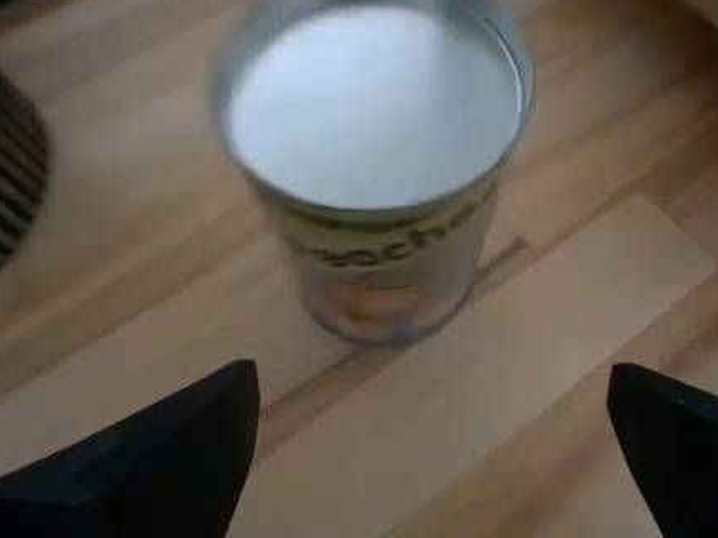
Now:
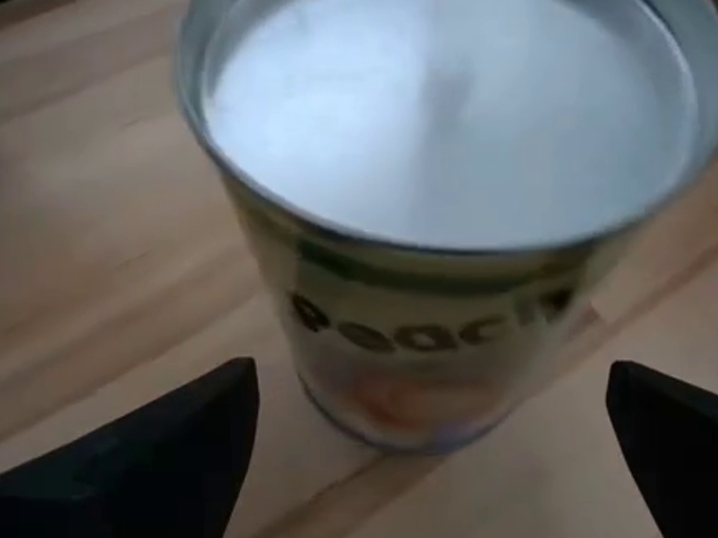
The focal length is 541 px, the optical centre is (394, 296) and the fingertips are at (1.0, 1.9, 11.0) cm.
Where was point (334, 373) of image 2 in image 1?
[316, 286]
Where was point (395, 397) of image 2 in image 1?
[358, 300]
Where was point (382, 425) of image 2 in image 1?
[356, 324]
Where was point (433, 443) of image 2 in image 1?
[393, 336]
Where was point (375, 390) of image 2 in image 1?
[344, 296]
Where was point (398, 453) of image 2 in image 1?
[370, 346]
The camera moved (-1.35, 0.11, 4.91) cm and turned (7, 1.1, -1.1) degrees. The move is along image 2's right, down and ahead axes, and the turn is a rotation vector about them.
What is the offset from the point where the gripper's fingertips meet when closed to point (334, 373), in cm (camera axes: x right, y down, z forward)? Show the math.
In image 1: (316, 286)
Lens distortion: small
With the camera's turn undone = (316, 286) rotated by (-7, -1.1, 1.1) degrees = (305, 351)
Parallax in x = 305 - 334 = -29 px
Pixels from centre = 305 - 394 = -89 px
Depth = (focal length · move right - pixels from centre · move ahead) / parallax = (541 · (-1.35) - (-89) · 4.91) / (-29) = (-730.35 - (-436.99)) / (-29) = -293.36 / (-29) = 10.1 cm
Right of the camera = (x - centre x) · depth / focal length = (334 - 394) · 10.1 / 541 = -1.1 cm
Down from the camera = (y - centre y) · depth / focal length = (373 - 296) · 10.1 / 541 = 1.4 cm
Offset = (right, down, depth) - fingertips = (-1.1, 1.4, 10.1) - (1.0, 1.9, 11.0) = (-2.1, -0.5, -0.9) cm
Between the fingers? maybe
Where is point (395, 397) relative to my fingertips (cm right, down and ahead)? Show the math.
In image 1: (358, 300)
Lens distortion: small
With the camera's turn undone = (358, 300) rotated by (-7, -1.1, 1.1) degrees = (346, 366)
Parallax in x = 346 - 395 = -49 px
Pixels from centre = 346 - 394 = -48 px
Depth = (focal length · move right - pixels from centre · move ahead) / parallax = (541 · (-1.35) - (-48) · 4.91) / (-49) = (-730.35 - (-235.68)) / (-49) = -494.67 / (-49) = 10.1 cm
Right of the camera = (x - centre x) · depth / focal length = (395 - 394) · 10.1 / 541 = 0.0 cm
Down from the camera = (y - centre y) · depth / focal length = (397 - 296) · 10.1 / 541 = 1.9 cm
Offset = (right, down, depth) - fingertips = (0.0, 1.9, 10.1) - (1.0, 1.9, 11.0) = (-1.0, 0.0, -0.9) cm
Between the fingers? yes
